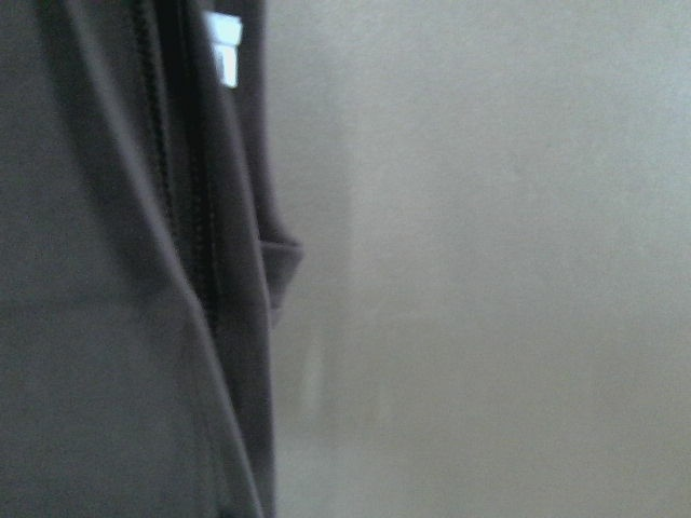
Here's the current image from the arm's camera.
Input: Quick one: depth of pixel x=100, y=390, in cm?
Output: 13.5 centimetres
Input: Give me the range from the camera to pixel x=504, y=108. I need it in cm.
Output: 16.4 centimetres
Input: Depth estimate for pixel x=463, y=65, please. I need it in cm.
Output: 15.9 centimetres
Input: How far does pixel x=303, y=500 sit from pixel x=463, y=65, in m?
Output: 0.146 metres
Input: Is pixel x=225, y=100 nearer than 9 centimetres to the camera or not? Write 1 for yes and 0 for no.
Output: 0
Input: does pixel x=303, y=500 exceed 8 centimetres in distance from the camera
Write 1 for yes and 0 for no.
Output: 1
